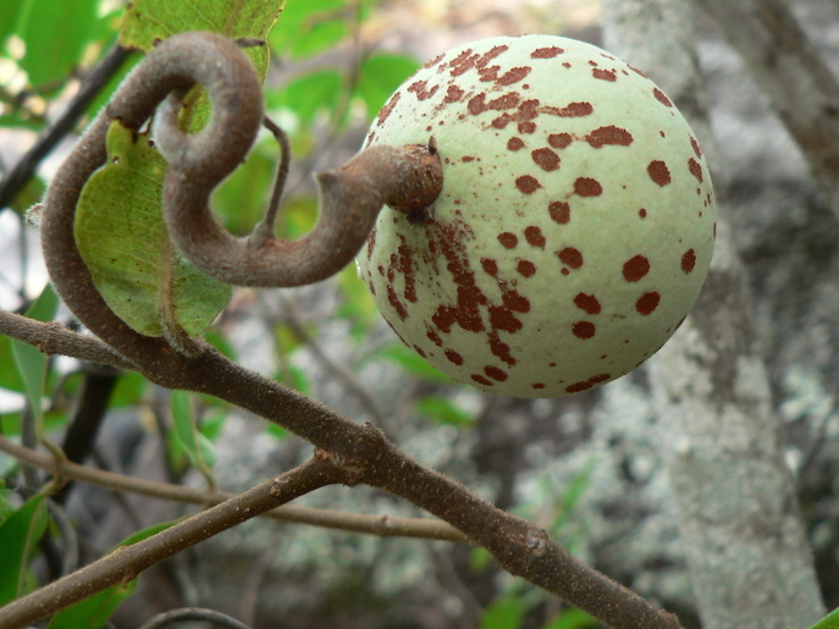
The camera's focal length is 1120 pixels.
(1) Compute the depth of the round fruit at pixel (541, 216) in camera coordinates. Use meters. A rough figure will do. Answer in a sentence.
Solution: The range from the camera to the round fruit at pixel (541, 216) is 0.16m.
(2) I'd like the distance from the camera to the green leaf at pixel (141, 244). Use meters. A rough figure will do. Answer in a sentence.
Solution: The green leaf at pixel (141, 244) appears at a camera distance of 0.15m.
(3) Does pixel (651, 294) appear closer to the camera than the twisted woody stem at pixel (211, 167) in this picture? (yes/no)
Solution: No
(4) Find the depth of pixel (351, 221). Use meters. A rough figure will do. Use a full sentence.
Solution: The distance between the camera and pixel (351, 221) comes out to 0.14m.
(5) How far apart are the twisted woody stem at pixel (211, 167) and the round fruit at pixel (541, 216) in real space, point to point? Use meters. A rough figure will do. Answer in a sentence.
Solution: From the twisted woody stem at pixel (211, 167) to the round fruit at pixel (541, 216) it is 0.05m.
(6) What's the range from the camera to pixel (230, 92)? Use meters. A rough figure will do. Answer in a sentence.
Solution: Judging by eye, pixel (230, 92) is 0.13m from the camera.
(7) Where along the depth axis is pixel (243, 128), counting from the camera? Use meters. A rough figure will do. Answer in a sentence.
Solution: Judging by eye, pixel (243, 128) is 0.13m from the camera.
